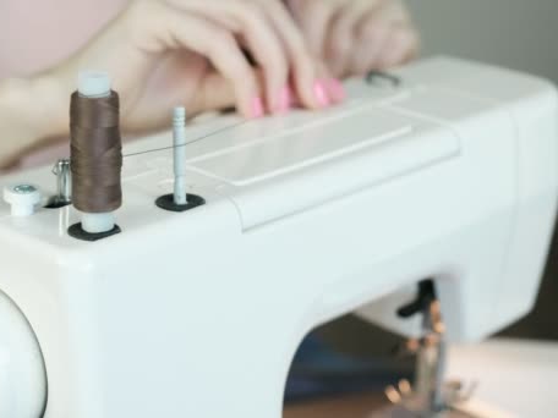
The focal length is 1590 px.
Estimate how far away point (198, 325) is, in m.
0.689
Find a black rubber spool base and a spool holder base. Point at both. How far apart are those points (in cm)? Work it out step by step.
Black rubber spool base: at (89, 236), depth ≈ 65.7 cm
Spool holder base: at (175, 207), depth ≈ 69.0 cm
Offset across the image ≈ 3.7 cm
Depth offset = 69.0 - 65.7 = 3.3 cm
Total distance = √(offset across the image² + depth offset²) = √(3.7² + 3.3²) = 5.0 cm
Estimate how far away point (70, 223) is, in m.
0.675
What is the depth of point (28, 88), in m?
0.836
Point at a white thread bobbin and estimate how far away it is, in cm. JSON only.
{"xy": [96, 91], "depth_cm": 63.3}
